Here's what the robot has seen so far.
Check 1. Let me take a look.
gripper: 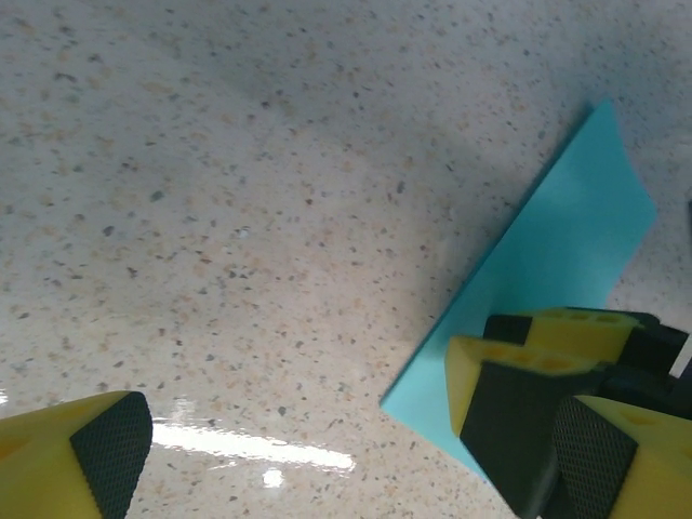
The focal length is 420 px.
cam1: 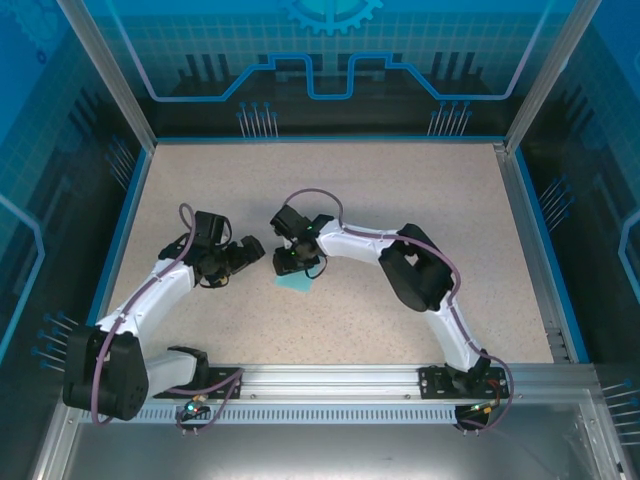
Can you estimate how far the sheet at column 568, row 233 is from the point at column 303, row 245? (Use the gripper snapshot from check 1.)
15.1 centimetres
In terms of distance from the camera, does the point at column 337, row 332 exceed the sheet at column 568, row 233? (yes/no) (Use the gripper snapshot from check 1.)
No
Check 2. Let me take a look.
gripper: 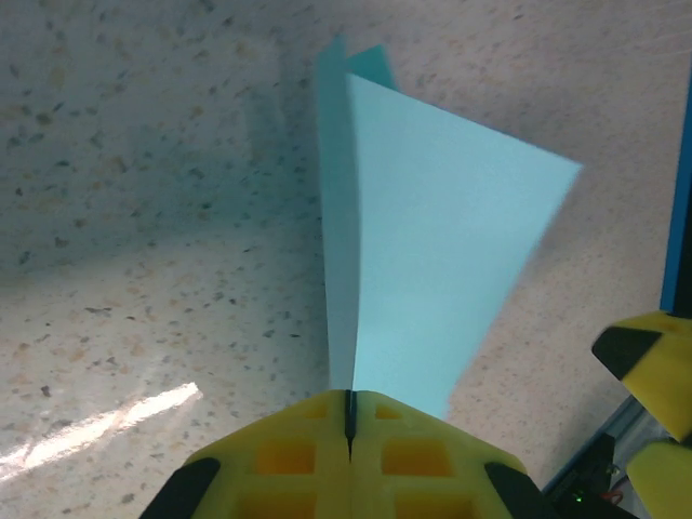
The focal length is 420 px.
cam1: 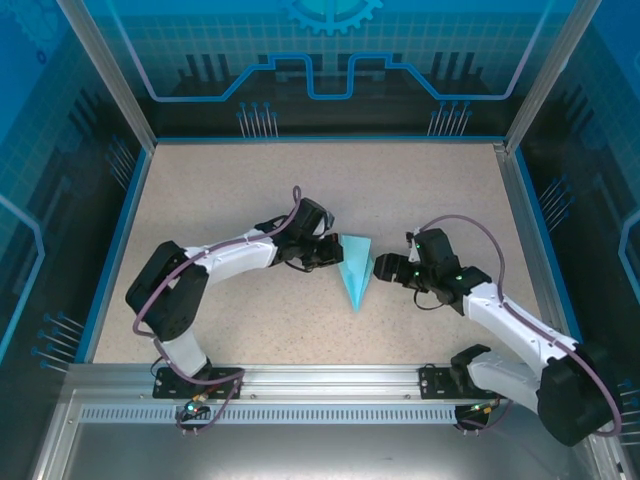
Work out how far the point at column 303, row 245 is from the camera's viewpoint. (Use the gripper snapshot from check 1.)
16.5 centimetres
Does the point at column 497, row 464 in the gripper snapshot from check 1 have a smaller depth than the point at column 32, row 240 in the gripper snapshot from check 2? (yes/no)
No
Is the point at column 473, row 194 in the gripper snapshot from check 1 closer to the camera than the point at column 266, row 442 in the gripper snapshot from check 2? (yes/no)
No
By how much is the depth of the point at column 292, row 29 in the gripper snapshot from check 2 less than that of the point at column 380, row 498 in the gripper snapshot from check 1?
5.4 centimetres
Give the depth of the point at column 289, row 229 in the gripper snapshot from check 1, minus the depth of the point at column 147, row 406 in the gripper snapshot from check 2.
2.3 centimetres
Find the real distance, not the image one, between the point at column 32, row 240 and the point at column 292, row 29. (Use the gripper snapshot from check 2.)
10.7 centimetres
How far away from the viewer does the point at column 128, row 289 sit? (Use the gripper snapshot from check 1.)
14.1 centimetres
